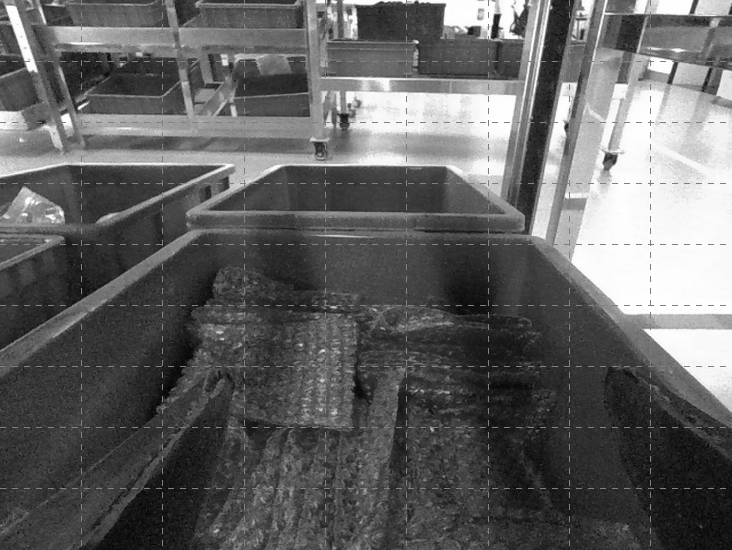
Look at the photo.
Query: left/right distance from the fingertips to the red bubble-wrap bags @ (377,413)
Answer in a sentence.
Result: The off-center distance of the red bubble-wrap bags @ (377,413) from the gripper centerline is 1.0 cm left.
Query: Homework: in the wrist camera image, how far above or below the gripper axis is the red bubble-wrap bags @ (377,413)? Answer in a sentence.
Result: In the gripper frame, the vertical correction needed to align with the red bubble-wrap bags @ (377,413) is 16.2 cm down.
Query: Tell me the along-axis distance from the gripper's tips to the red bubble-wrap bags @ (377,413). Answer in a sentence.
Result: For the fingertips to be even with the red bubble-wrap bags @ (377,413), the arm must advance 14.9 cm.
